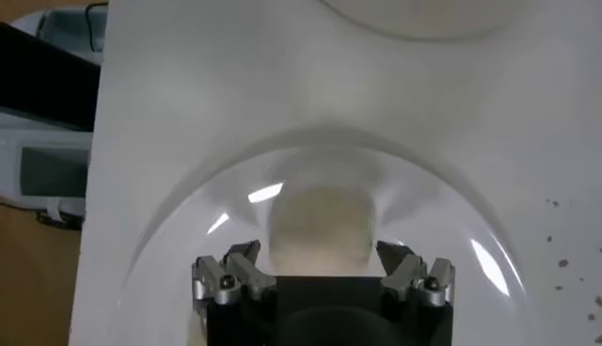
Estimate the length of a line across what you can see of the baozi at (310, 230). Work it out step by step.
True span ~ 8.7 cm
Edges: (268, 230), (374, 230)
Apparent span = 374 - 268 = 106 px
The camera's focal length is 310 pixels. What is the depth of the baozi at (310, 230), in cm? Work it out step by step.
Distance from the camera = focal length * true span / apparent span = 310 * 8.7 / 106 = 25.4 cm
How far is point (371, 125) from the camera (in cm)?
27.5
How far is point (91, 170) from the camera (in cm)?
26.8
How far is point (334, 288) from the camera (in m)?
0.16
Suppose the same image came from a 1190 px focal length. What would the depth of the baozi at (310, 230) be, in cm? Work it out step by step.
Distance from the camera = focal length * true span / apparent span = 1190 * 8.7 / 106 = 97.7 cm
